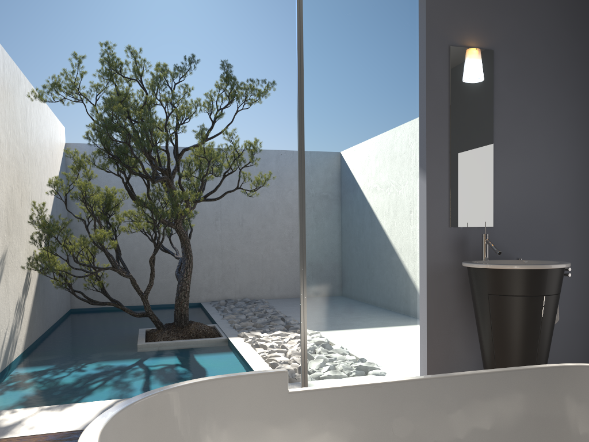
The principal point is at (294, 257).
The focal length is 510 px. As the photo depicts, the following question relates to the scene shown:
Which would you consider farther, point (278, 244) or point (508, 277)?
point (278, 244)

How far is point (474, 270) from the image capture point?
3247mm

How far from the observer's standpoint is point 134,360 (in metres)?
5.07

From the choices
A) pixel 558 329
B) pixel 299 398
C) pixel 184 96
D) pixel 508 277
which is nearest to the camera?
pixel 299 398

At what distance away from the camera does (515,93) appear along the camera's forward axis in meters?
3.74

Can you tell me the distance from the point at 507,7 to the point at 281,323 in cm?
438

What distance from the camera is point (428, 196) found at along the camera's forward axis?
11.7 feet

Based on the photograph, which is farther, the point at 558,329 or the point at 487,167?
the point at 558,329

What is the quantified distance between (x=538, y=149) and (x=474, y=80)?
2.40 feet

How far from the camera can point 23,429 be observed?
3.13 metres

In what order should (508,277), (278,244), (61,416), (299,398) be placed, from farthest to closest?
(278,244) > (61,416) > (508,277) > (299,398)

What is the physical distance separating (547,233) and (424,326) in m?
1.23

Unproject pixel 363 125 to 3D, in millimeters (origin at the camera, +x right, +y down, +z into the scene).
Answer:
(479, -925, 3545)

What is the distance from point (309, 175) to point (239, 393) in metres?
2.07

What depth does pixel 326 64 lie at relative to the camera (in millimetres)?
3456

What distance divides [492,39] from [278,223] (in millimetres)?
6088

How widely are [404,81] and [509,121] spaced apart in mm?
845

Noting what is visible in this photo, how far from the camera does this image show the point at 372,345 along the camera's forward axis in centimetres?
363

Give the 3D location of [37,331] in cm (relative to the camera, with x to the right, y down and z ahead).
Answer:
(-303, 86, 600)

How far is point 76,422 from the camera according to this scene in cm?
323

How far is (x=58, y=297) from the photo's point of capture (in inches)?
291

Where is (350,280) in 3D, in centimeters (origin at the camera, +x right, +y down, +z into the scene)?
(39, 16, 356)

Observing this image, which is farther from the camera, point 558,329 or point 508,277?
point 558,329
